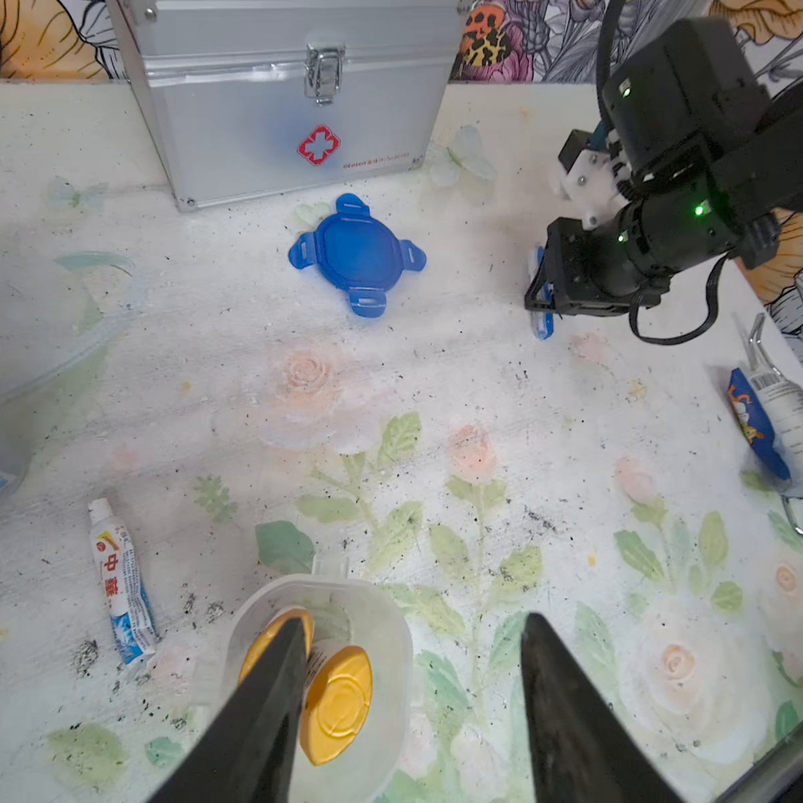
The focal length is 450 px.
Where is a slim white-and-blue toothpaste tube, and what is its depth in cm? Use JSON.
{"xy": [109, 533], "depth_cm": 27.8}
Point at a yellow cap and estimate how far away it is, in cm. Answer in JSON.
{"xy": [336, 706], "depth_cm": 18.5}
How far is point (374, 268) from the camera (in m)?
0.420
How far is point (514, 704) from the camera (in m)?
0.317
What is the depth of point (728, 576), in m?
0.405
